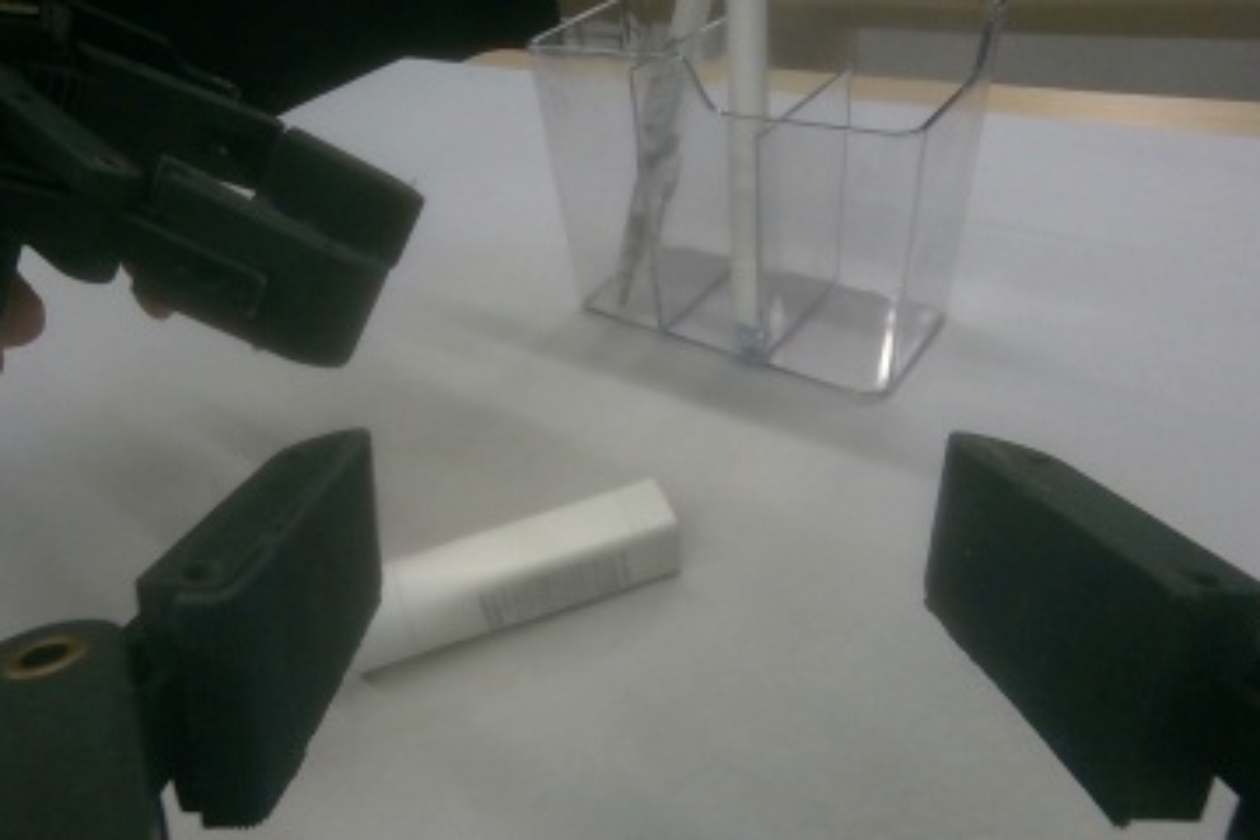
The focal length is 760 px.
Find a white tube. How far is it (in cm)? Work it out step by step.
Location: (544, 565)
Endpoints: (494, 529), (524, 622)
Size in the image = sqrt((524 - 494)^2 + (622 - 529)^2) = 98 px
Real size: about 2.4 cm
Depth = focal length * real size / size in the image = 760 * 2.4 / 98 = 18.6 cm
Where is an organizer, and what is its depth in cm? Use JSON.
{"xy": [855, 138], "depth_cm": 19.1}
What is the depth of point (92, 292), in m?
0.389
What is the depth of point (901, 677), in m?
0.171
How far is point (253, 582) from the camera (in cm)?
6.4
